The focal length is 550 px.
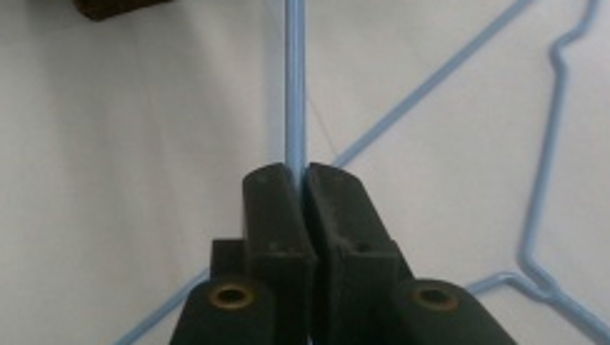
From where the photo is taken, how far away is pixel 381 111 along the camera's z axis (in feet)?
1.037

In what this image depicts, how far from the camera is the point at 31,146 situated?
310 millimetres

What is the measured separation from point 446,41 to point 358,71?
0.190 feet

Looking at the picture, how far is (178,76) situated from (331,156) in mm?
113

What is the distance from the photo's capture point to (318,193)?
0.096 m

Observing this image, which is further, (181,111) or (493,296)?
(181,111)

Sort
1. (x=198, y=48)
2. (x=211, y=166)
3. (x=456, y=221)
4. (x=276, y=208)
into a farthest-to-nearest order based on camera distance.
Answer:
(x=198, y=48)
(x=211, y=166)
(x=456, y=221)
(x=276, y=208)

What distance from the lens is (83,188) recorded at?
293 mm

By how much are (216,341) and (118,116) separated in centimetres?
28.4

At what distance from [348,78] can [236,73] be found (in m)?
0.069

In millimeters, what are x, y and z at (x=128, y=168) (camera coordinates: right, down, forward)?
(-100, -2, 300)

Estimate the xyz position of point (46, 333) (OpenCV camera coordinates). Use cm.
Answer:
(-12.5, 7.8, 24.9)

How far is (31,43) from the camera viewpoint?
1.174ft

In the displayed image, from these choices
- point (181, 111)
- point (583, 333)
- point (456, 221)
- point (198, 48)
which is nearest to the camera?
point (583, 333)

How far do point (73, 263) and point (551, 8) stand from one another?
32.0 cm

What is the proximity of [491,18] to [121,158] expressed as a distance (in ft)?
0.793

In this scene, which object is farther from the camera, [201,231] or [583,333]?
[201,231]

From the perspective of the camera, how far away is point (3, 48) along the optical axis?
35.7 centimetres

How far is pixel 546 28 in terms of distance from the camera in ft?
1.135

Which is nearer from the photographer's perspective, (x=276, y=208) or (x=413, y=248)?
(x=276, y=208)

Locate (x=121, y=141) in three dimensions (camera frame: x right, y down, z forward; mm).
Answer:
(-108, -18, 310)

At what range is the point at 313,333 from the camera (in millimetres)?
83

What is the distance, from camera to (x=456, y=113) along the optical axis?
31.3cm
